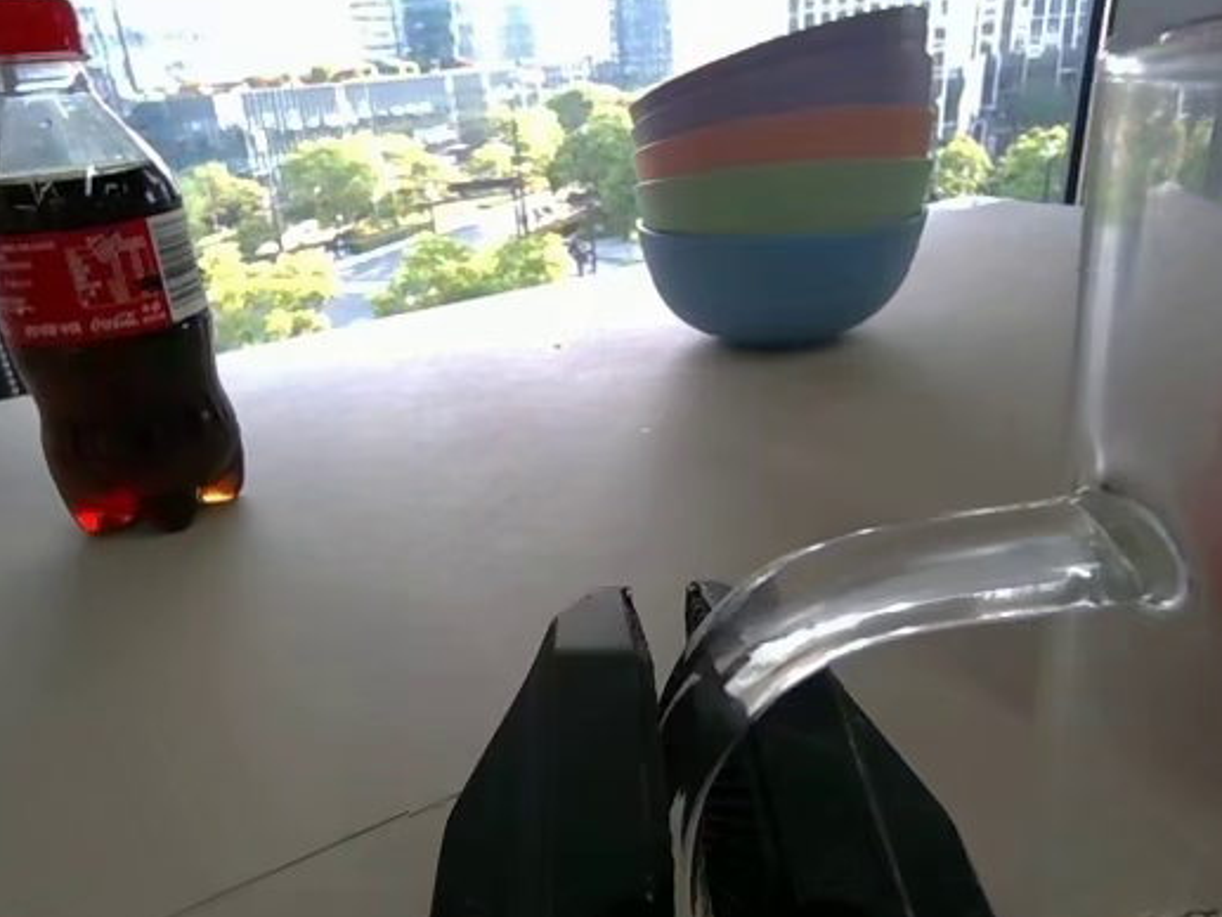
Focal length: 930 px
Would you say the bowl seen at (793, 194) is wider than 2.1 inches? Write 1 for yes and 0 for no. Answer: 0
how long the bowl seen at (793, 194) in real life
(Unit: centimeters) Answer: 12.1 centimeters
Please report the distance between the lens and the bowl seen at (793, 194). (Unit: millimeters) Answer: 372 millimeters
